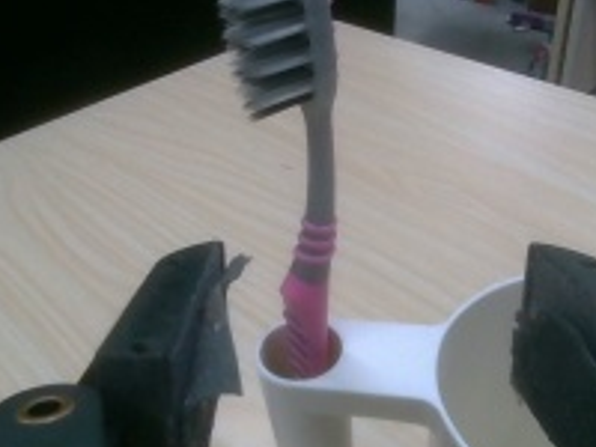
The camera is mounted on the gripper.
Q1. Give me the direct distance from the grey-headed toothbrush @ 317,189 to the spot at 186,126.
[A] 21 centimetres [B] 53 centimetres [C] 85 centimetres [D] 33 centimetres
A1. [D] 33 centimetres

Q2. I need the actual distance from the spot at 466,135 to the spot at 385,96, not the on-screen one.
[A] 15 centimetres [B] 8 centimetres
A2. [B] 8 centimetres

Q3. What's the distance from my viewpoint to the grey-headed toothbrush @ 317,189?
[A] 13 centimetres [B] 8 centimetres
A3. [A] 13 centimetres

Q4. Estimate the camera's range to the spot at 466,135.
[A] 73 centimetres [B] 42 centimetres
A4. [B] 42 centimetres

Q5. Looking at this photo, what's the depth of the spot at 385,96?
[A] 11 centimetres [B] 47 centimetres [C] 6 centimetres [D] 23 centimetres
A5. [B] 47 centimetres

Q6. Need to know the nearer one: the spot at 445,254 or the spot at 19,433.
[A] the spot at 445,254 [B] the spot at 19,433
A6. [B] the spot at 19,433

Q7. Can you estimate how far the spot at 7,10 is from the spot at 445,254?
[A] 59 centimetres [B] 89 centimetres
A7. [A] 59 centimetres

